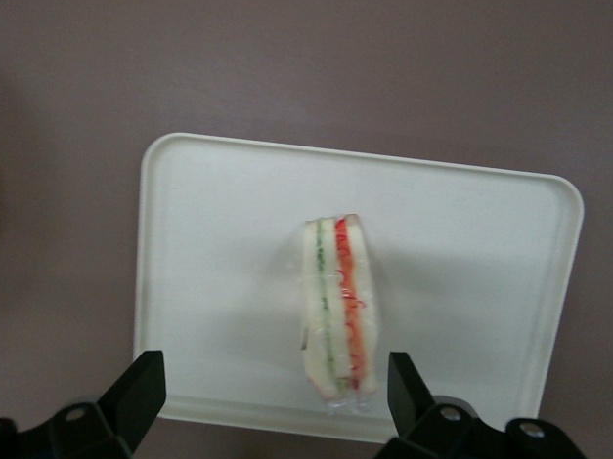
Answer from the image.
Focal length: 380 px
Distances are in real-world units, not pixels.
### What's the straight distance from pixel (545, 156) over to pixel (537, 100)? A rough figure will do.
2 inches

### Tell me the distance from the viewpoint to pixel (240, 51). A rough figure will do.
13 inches

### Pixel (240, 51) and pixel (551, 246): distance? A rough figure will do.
13 inches

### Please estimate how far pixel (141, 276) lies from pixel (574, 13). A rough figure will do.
17 inches

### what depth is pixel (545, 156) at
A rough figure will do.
13 inches

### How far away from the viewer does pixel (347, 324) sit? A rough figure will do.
11 inches

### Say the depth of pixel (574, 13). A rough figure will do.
12 inches

